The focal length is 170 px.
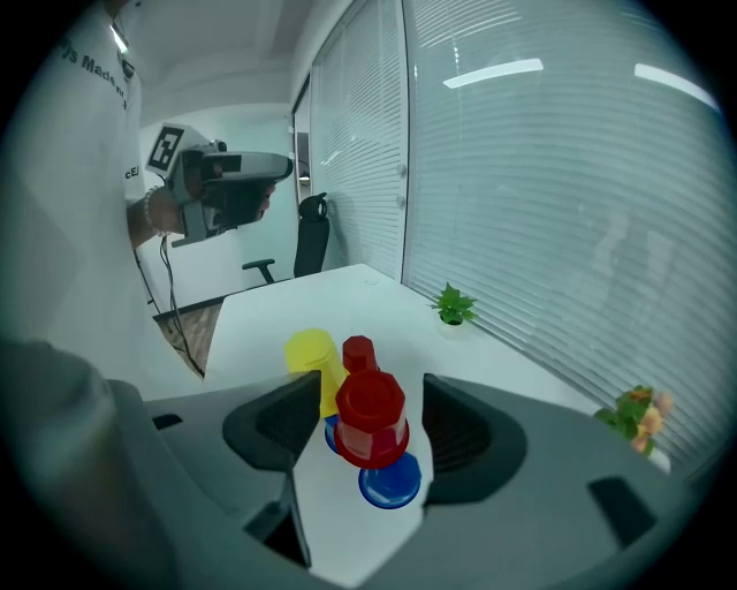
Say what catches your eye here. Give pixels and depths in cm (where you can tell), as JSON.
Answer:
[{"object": "yellow cup", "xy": [308, 355], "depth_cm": 14.1}, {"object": "blue cup", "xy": [389, 483]}, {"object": "red cup", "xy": [372, 416]}]

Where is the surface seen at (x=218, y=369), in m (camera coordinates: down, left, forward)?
(0.154, 0.315, 0.276)

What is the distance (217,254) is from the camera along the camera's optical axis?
66.70 inches

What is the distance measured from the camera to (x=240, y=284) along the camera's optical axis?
1.966m

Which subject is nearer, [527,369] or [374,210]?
[527,369]

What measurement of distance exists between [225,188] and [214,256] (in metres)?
2.350

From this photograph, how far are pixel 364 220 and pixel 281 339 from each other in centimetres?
60.4

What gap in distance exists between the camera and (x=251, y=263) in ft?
3.648

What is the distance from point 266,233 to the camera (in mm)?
1887

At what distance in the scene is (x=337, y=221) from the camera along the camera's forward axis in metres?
1.003

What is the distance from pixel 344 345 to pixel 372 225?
58.7 cm

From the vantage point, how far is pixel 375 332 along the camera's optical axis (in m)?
0.388

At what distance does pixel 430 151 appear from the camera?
38.2cm

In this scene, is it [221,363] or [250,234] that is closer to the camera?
[221,363]

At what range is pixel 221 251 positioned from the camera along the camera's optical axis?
67.34 inches

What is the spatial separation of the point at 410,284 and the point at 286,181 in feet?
6.930

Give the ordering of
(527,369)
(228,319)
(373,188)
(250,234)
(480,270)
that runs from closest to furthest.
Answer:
1. (527,369)
2. (480,270)
3. (228,319)
4. (373,188)
5. (250,234)

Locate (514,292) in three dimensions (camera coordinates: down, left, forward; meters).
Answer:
(-0.006, -0.311, 0.318)
